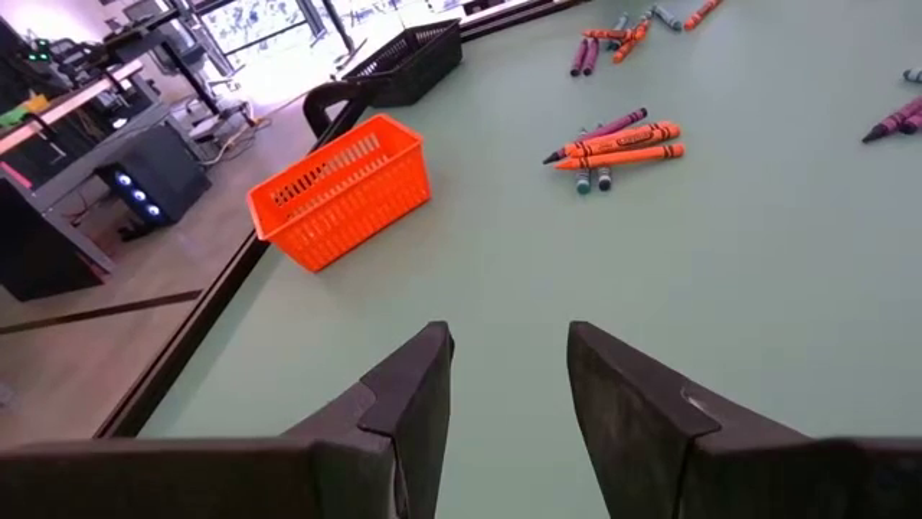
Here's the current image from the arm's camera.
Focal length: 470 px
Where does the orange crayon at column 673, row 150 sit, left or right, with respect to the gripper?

right

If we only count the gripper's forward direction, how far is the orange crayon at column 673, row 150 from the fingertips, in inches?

9.9

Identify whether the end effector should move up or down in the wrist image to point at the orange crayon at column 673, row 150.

up

